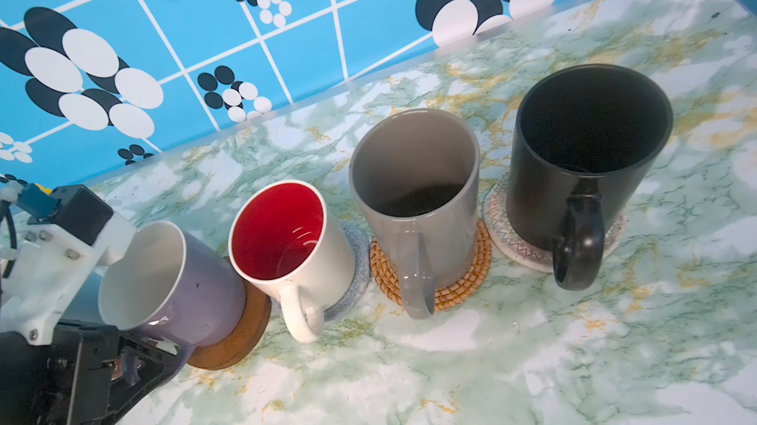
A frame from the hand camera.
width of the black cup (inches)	3
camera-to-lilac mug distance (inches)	11
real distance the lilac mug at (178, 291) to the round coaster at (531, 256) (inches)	11
